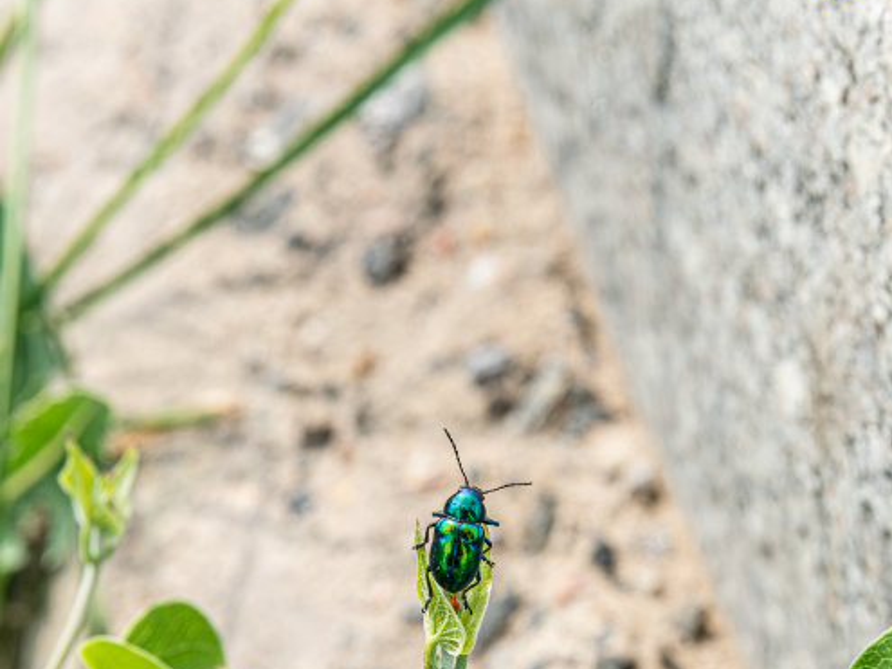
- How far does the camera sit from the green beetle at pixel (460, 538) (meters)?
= 0.193
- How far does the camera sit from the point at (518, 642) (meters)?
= 0.346
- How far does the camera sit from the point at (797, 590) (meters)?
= 0.290
